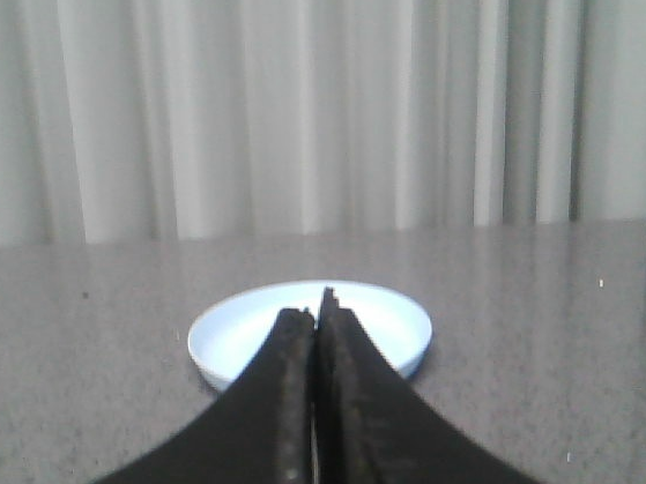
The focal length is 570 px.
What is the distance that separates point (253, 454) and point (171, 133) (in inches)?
28.31

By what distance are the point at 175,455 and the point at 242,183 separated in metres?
0.711

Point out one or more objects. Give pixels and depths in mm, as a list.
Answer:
- plate (393,320): 467 mm

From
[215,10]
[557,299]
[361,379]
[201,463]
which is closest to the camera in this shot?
[201,463]

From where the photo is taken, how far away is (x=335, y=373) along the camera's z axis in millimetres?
95

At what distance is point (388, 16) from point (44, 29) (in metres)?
0.436

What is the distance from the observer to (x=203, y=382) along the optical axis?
1.308 ft

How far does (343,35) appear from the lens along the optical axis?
72.2 centimetres

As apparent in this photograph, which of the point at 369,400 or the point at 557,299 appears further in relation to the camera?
the point at 557,299

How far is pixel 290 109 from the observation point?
0.736 metres

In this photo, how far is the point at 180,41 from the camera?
700mm

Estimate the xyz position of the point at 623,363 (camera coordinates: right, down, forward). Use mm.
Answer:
(208, 84, 402)

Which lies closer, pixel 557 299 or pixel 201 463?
pixel 201 463

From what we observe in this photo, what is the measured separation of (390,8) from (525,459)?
0.575 metres

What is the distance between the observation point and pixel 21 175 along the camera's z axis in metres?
0.751

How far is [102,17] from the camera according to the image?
70.2cm

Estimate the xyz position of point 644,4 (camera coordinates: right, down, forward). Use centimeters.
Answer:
(40.3, -29.9, 70.8)

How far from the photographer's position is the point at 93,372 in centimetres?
41.9
